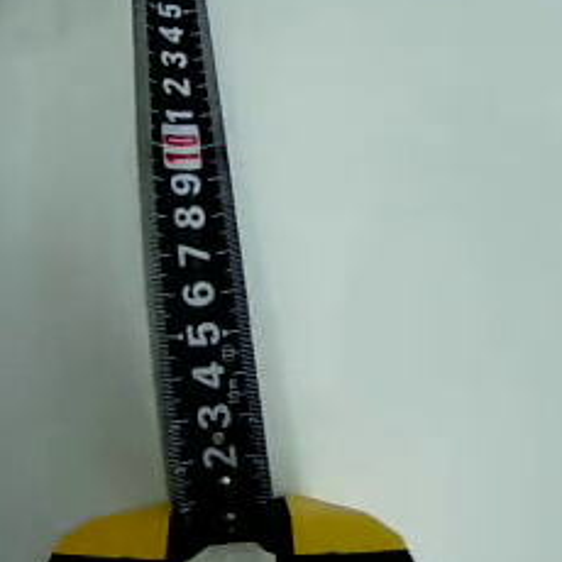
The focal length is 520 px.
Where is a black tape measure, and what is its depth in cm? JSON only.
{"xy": [204, 340], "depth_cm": 12.3}
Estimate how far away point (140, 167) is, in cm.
14.2
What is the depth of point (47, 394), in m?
0.134
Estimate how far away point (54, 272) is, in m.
0.141
